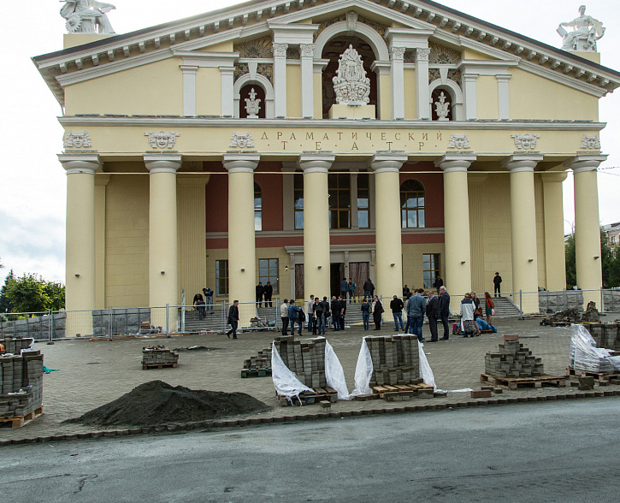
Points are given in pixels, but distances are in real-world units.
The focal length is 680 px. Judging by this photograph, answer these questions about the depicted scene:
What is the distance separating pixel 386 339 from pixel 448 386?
1614 mm

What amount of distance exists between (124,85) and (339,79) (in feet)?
32.2

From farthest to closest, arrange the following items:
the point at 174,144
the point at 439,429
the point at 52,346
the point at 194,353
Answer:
the point at 174,144 → the point at 52,346 → the point at 194,353 → the point at 439,429

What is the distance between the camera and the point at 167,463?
803 centimetres

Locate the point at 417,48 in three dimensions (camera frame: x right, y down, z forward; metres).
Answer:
(5.22, -9.84, 32.18)

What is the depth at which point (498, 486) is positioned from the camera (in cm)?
649

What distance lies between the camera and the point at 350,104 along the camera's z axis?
104 ft

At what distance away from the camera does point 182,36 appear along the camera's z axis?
30.5 meters

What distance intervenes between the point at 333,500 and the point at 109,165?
98.9 ft

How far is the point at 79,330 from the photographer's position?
29.1m

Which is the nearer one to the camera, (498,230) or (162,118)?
(162,118)

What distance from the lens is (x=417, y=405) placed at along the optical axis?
10.9m

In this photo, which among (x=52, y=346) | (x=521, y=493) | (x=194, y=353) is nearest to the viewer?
(x=521, y=493)

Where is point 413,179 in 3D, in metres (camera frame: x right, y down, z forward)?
(5.85, -4.09, 37.85)

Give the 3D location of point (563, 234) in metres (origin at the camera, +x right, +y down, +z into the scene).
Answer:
(14.09, -0.92, 36.98)

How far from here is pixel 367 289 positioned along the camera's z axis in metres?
32.6

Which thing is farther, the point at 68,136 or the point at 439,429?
the point at 68,136

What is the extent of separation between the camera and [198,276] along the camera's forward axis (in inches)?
1394

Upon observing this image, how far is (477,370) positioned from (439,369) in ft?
3.15

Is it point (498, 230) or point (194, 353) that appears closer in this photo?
point (194, 353)

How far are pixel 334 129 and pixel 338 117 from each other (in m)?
0.59

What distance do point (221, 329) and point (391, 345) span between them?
18.4 meters

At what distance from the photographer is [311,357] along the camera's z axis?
1213 centimetres
